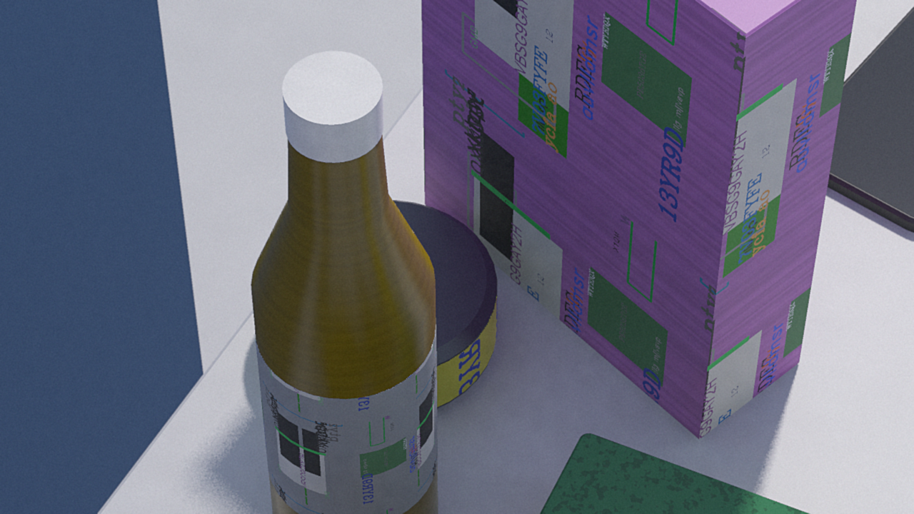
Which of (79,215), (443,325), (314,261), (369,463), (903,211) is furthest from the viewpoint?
(79,215)

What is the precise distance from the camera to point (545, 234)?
1.016 metres

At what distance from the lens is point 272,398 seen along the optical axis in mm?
901

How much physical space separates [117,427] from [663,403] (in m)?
0.789

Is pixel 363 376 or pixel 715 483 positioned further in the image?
pixel 715 483

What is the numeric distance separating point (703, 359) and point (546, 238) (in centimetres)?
8.3

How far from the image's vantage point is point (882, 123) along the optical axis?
3.609 feet

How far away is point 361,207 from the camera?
32.74 inches

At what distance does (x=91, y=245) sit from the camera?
1.610 meters

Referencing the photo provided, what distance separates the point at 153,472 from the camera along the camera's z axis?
100.1 cm

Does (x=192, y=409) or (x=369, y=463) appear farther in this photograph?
(x=192, y=409)

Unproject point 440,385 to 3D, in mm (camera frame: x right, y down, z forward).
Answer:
(-6, 48, 1004)

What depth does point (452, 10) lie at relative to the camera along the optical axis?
38.57 inches

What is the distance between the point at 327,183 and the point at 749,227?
0.177m

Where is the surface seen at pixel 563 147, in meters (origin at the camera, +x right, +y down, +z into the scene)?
(0.038, -0.039, 0.970)

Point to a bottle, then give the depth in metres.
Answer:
(345, 312), 0.854 metres

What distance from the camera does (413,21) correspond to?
7.038 ft

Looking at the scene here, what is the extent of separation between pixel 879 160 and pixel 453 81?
0.623 ft
